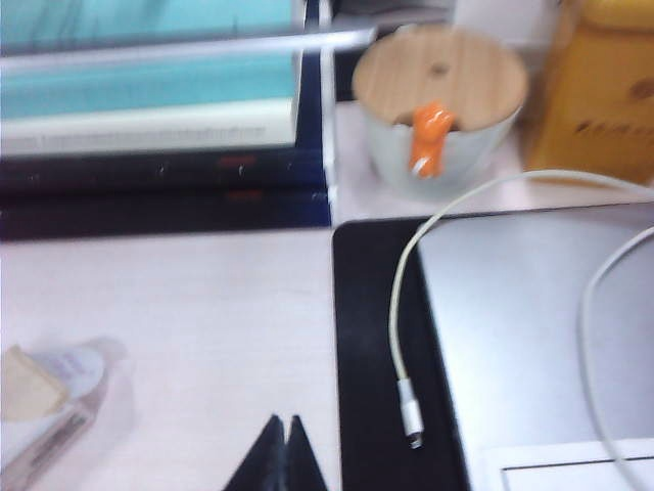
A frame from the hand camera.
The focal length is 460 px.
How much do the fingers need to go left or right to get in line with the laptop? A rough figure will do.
right: 103 mm
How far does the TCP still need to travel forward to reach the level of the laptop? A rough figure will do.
153 mm
